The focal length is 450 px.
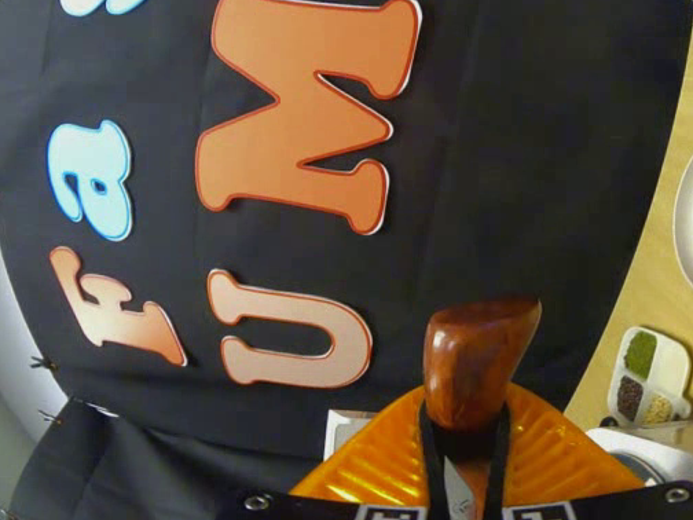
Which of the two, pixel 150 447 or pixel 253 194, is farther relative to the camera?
pixel 150 447

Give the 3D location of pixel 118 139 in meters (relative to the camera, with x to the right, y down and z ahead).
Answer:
(-0.414, -0.209, 0.679)

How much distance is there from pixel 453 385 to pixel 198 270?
743 millimetres

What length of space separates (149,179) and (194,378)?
51.1cm

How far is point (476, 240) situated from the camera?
66.1 cm

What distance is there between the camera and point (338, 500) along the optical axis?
83mm

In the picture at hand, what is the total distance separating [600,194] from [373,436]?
2.076ft

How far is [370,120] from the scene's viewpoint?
1.926 ft

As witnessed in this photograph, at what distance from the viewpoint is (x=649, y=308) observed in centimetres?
49.7

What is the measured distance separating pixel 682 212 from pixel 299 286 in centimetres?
60.0

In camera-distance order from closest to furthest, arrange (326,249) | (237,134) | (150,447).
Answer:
(237,134), (326,249), (150,447)

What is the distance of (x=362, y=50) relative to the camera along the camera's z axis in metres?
0.535

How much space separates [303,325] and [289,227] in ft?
0.728

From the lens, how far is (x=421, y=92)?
558mm

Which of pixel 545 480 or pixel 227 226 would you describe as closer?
pixel 545 480

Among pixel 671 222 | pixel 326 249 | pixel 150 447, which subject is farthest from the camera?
pixel 150 447

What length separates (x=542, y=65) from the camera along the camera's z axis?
51.0 centimetres

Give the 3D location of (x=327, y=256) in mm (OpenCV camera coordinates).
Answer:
(-31, -5, 721)

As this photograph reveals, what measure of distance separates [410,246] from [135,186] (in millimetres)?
496

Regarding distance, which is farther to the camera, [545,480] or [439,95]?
[439,95]

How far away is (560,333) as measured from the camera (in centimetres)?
73.9

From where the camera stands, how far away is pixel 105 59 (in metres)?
0.608

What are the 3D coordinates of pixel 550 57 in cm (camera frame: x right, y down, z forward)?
(27.2, -31.6, 50.1)
